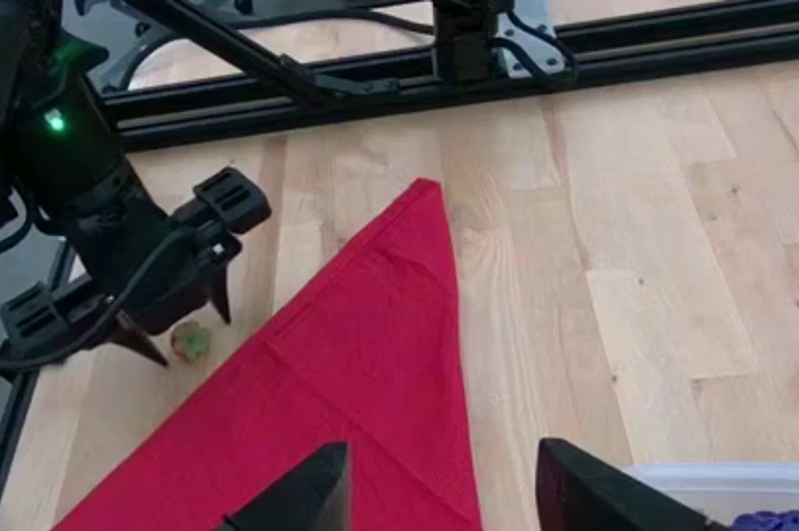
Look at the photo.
<question>how far to the cloth at (345, 374) from the fingertips
I need it in mm.</question>
<answer>334</answer>
